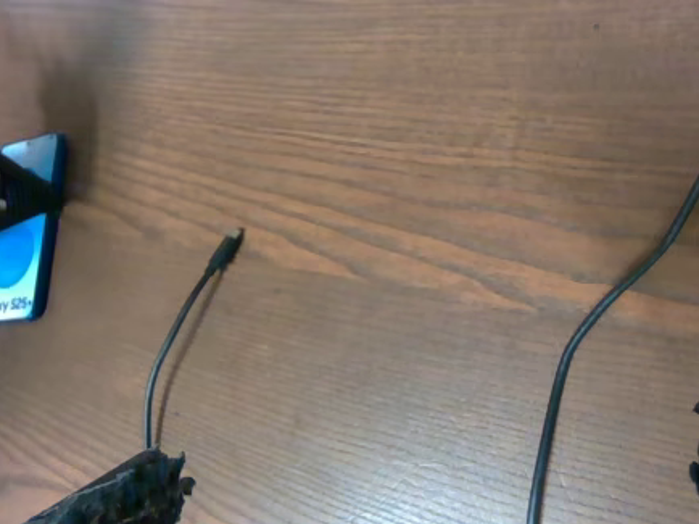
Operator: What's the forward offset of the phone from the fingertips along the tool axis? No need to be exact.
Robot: about 0.29 meters
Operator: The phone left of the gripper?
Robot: yes
